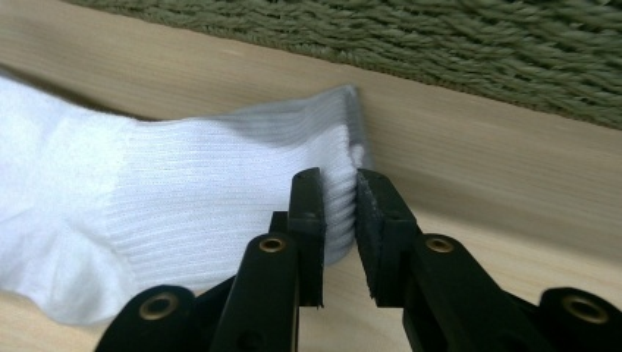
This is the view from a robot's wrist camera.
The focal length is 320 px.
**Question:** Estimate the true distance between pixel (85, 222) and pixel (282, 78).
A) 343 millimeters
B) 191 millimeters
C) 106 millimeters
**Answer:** C) 106 millimeters

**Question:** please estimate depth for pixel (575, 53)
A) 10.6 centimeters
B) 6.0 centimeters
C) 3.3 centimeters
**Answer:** A) 10.6 centimeters

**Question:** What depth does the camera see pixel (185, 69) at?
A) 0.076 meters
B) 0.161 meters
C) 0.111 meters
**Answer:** B) 0.161 meters

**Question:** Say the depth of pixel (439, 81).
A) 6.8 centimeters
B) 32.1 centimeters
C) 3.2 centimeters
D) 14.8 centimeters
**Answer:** D) 14.8 centimeters

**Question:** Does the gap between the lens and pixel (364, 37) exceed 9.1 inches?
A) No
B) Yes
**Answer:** A) No

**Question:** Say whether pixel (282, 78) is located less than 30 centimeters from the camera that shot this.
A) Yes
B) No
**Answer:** A) Yes

